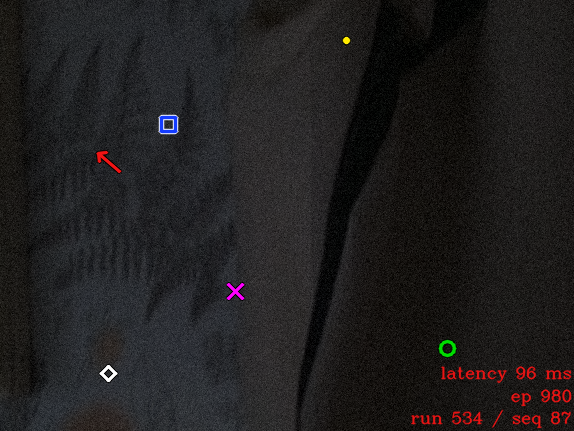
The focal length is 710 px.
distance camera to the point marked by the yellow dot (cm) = 13
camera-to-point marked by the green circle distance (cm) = 16
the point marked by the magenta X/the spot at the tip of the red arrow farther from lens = spot at the tip of the red arrow
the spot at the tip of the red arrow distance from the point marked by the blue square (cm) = 3
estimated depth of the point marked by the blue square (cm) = 27
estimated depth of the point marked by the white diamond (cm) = 26
